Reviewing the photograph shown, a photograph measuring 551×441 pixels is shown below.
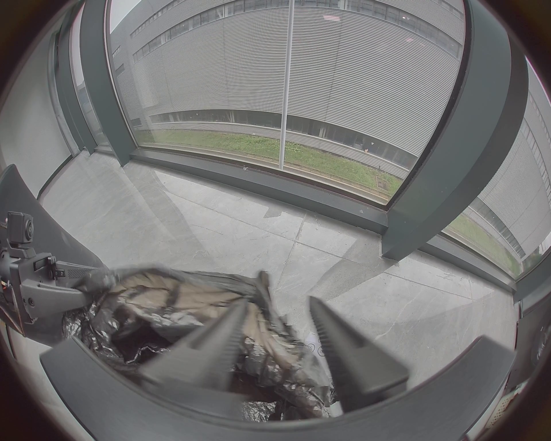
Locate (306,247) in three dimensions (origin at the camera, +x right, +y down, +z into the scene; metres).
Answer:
(0.086, 0.075, 0.406)

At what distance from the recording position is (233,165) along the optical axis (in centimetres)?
55.7

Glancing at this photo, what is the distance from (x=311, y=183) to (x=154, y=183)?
0.69m

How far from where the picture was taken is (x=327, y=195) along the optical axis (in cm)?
46.6

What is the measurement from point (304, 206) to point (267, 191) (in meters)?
0.14

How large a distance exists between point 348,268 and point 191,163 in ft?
2.32

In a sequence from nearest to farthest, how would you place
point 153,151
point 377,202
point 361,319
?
point 361,319 < point 377,202 < point 153,151

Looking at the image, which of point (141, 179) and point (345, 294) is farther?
point (141, 179)

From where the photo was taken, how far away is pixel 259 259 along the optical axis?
38.1 centimetres

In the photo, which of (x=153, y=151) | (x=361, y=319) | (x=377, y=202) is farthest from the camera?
(x=153, y=151)

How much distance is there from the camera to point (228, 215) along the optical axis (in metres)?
0.47

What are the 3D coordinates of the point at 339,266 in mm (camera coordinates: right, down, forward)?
(172, 125, 372)

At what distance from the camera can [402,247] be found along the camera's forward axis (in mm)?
330

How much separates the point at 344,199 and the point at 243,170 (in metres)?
0.37

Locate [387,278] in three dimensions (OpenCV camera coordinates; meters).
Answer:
(0.319, 0.166, 0.346)

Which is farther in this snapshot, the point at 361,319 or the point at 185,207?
the point at 185,207

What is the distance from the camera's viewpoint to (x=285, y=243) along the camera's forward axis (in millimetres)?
411

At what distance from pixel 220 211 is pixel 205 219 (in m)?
0.06

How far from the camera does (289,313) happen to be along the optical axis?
0.30m

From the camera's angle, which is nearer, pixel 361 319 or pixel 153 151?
pixel 361 319

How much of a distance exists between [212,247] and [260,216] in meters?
0.17

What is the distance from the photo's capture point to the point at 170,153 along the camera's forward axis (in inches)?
24.78

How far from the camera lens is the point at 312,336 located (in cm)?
26.6
